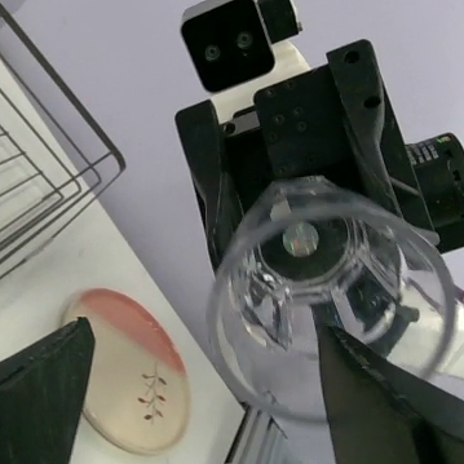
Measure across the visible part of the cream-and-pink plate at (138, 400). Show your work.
True span ≈ 20.6 cm
Edge pixels: (113, 291), (148, 454)
Apparent span = sqrt((148 - 113)^2 + (454 - 291)^2) = 167 px
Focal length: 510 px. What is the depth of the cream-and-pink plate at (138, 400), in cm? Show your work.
Depth = focal length * true span / apparent span = 510 * 20.6 / 167 = 62.9 cm
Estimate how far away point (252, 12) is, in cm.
25.4
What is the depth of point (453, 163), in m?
0.29
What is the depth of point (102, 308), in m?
0.62
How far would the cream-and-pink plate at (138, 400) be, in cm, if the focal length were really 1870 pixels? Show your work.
Depth = focal length * true span / apparent span = 1870 * 20.6 / 167 = 230.7 cm
